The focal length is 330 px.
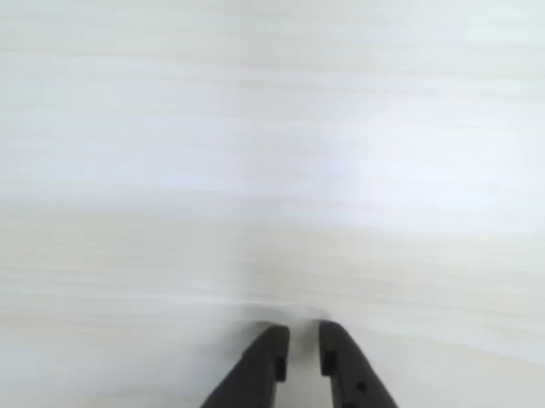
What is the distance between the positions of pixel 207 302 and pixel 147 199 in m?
0.042

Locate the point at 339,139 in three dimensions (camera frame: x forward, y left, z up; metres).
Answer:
(0.118, -0.023, 0.022)

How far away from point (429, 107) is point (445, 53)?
0.062ft

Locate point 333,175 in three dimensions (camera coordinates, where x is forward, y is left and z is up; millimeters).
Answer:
(117, -21, 10)

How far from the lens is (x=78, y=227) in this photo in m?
0.115

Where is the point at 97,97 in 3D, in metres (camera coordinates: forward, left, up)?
(0.118, 0.061, 0.037)

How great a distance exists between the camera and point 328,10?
12.1 cm

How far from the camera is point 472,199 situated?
0.377ft

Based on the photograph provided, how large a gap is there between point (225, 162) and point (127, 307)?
6.2 cm

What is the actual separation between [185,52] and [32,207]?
7.7 cm

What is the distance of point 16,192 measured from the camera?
116mm

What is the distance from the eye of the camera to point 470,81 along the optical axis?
0.118m

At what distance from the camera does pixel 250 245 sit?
11.4 cm

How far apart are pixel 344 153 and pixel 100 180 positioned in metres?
0.086

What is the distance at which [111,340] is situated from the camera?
0.369ft

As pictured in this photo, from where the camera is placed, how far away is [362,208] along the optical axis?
0.377 feet

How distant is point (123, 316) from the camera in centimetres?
11.3
